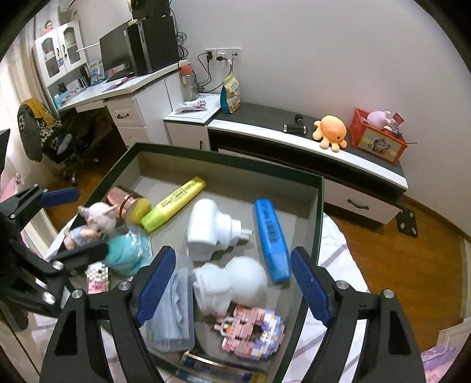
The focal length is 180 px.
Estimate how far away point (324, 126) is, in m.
0.740
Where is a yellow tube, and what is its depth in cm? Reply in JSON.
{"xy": [184, 194], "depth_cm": 23.3}
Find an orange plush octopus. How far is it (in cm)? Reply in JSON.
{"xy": [331, 129], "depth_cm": 71.9}
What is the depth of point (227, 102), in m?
0.941
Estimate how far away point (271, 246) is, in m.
0.183
